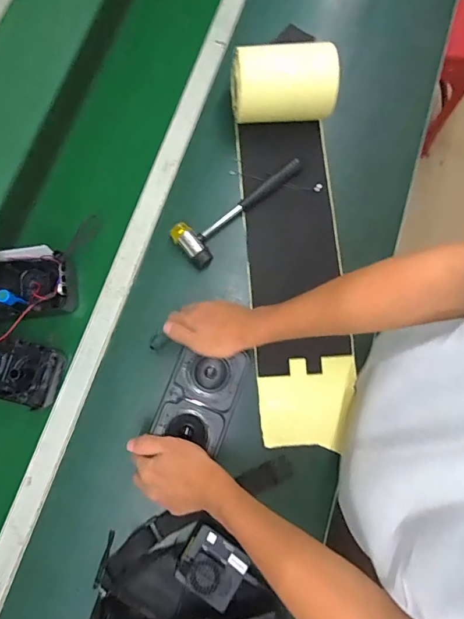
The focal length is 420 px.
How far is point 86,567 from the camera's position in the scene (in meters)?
0.606

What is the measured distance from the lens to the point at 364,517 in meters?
0.451

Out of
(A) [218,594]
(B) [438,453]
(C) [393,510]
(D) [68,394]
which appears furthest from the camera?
(D) [68,394]

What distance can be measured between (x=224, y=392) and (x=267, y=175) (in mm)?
380

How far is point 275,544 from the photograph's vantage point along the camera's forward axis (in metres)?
0.440

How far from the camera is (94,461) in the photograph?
0.624 meters

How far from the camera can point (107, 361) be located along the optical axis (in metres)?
0.653

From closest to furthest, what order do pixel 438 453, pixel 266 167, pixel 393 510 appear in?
1. pixel 438 453
2. pixel 393 510
3. pixel 266 167

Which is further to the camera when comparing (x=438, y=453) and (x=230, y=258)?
(x=230, y=258)

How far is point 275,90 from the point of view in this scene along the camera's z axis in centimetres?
66.1

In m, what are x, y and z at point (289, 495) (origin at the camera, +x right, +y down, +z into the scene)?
(0.079, 0.264, 0.636)

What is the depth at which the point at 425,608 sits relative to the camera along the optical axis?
31.4cm

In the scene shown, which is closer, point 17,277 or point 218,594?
point 218,594

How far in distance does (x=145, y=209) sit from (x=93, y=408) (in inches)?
12.93

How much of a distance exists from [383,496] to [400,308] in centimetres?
17.2

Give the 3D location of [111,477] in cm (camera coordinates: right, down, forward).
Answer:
(-18.0, 24.3, 62.7)

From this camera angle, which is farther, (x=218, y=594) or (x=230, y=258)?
(x=230, y=258)

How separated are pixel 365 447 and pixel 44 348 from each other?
477mm

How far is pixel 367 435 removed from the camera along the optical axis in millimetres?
469

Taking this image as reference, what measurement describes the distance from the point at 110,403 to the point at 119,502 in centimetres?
14.0

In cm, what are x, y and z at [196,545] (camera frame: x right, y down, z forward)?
(-5.1, 31.2, 58.7)

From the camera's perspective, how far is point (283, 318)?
0.501 m

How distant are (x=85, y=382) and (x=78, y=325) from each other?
120mm
